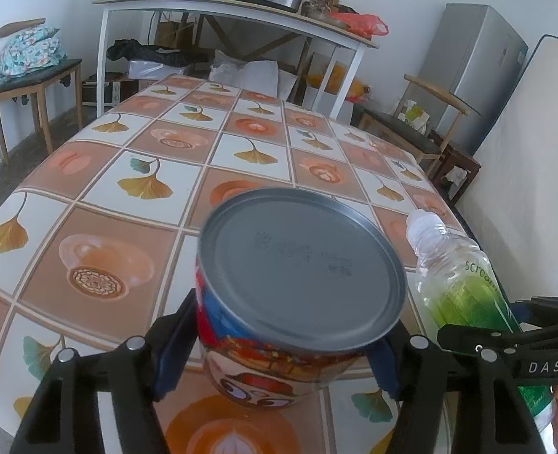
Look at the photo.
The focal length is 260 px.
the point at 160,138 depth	0.284 m
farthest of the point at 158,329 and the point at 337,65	the point at 337,65
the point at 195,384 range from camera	0.112 m
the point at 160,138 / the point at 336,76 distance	1.991 m
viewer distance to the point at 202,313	0.078 m
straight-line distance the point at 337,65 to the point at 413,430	2.358 m
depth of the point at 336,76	1.813 m
